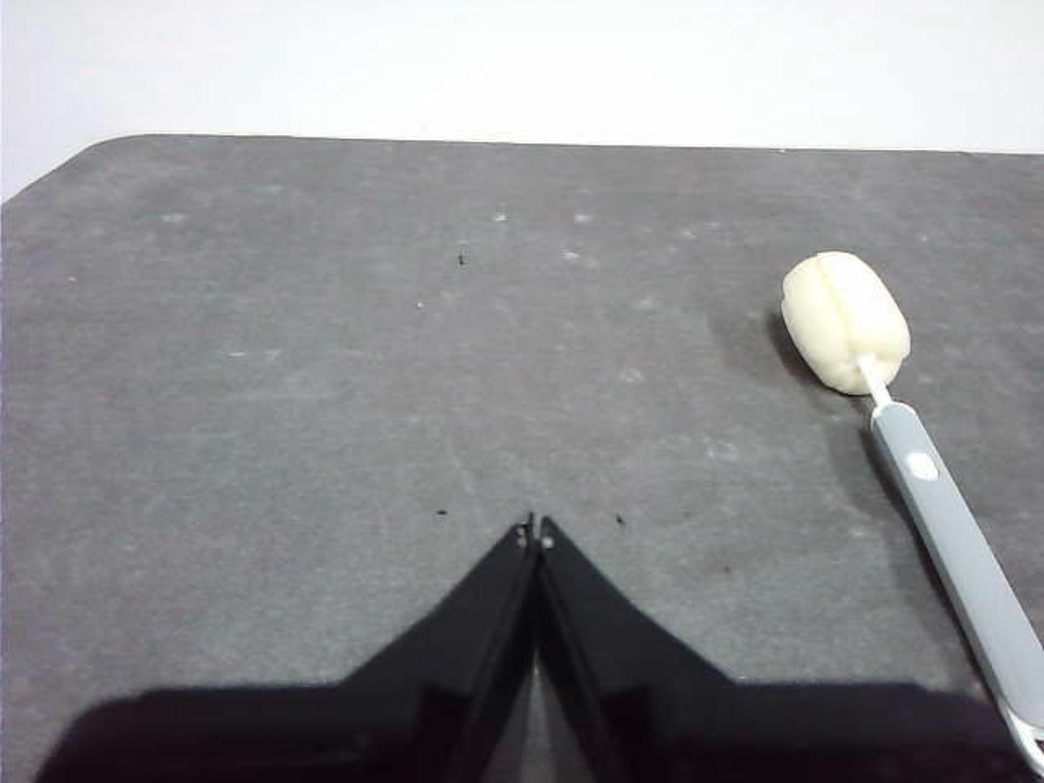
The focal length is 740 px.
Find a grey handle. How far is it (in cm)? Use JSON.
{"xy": [999, 628], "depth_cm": 24.8}
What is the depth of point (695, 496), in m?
0.312
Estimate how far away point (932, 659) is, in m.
0.249
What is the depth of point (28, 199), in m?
0.548
